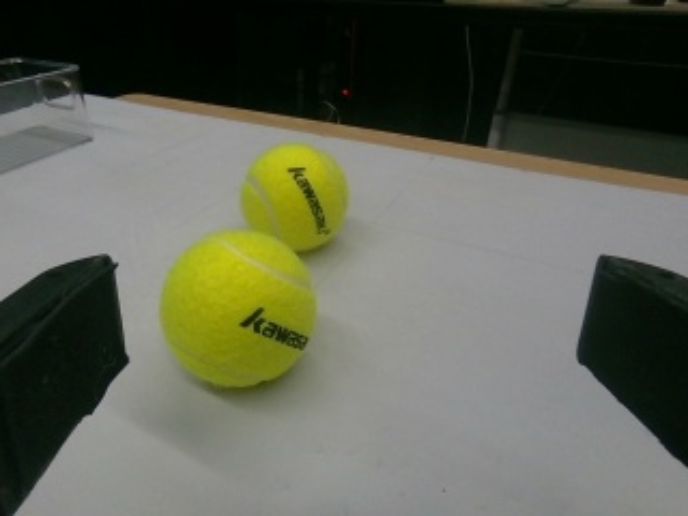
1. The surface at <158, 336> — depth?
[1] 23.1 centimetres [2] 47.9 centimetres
1
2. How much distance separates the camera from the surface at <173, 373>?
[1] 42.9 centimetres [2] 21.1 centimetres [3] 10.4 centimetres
2
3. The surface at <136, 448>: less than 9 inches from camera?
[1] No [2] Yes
2
